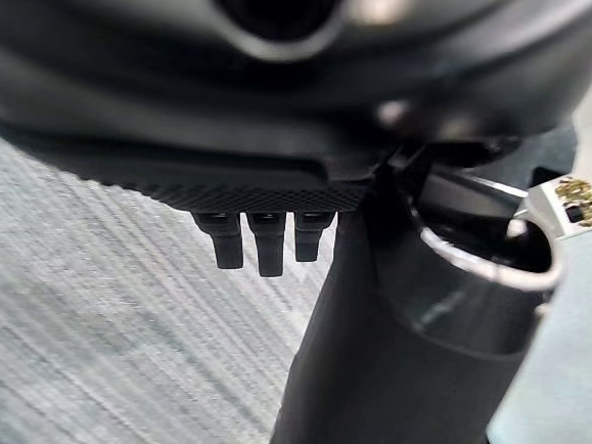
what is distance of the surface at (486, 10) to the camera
From the viewpoint of this photo, the surface at (486, 10) is 4.4 cm away.

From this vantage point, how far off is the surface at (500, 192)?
The image puts the surface at (500, 192) at a depth of 6.4 cm.

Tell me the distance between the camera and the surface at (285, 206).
In camera coordinates, the surface at (285, 206) has a depth of 8.5 cm.

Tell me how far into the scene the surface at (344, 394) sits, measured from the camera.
The range from the camera to the surface at (344, 394) is 6.2 cm.

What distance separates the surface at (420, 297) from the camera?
From the lens, the surface at (420, 297) is about 5.3 cm away.

